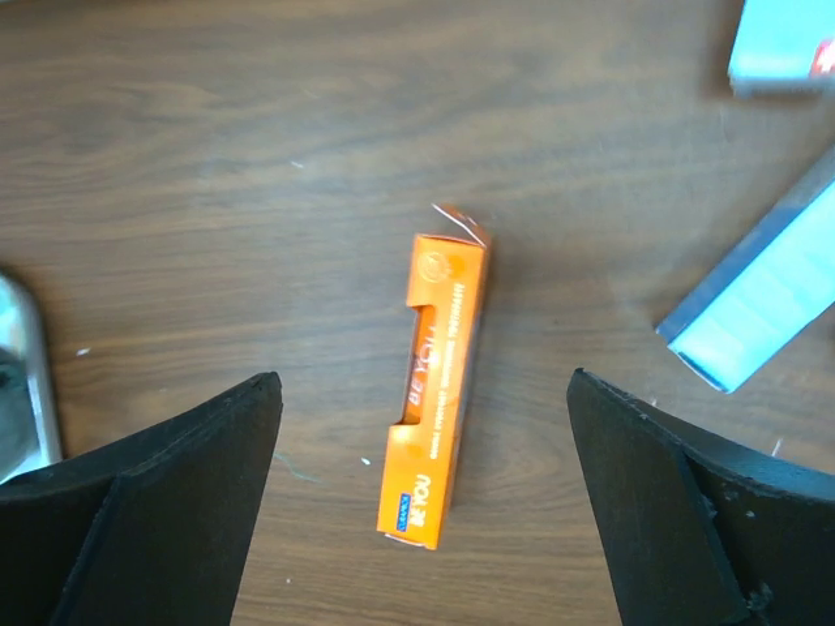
Depth-wise, along the approach, the orange toothpaste box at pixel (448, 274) lies in front of the fingers by 82 millimetres.
In the left-right direction, the orange toothpaste box is displaced from the claw by 10 millimetres to the right.
